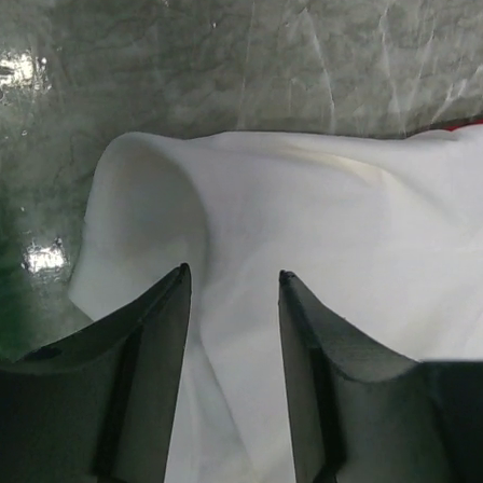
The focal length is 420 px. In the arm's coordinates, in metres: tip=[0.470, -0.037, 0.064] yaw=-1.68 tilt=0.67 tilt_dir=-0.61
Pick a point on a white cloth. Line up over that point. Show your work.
White cloth: pixel (450, 242)
Where the gripper would land: (203, 239)
Error right in the image ≈ 0.150 m
Error up in the image ≈ -0.020 m
Image right, in the arm's axes = (cos(yaw), sin(yaw)) = (cos(-1.68), sin(-1.68)) = (-0.109, -0.994)
Image up, in the arm's axes = (-sin(yaw), cos(yaw)) = (0.994, -0.109)
Move = error right * image right + error up * image up = 0.150 * (-0.109, -0.994) + (-0.020) * (0.994, -0.109) = (-0.036, -0.147) m
Target = tip + move = (0.470, -0.037) + (-0.036, -0.147) = (0.434, -0.184) m
Length of the move = sqrt((-0.036)^2 + (-0.147)^2) = 0.151 m
Lined up already (within 0.02 m)? 0.151 >= 0.02, so no
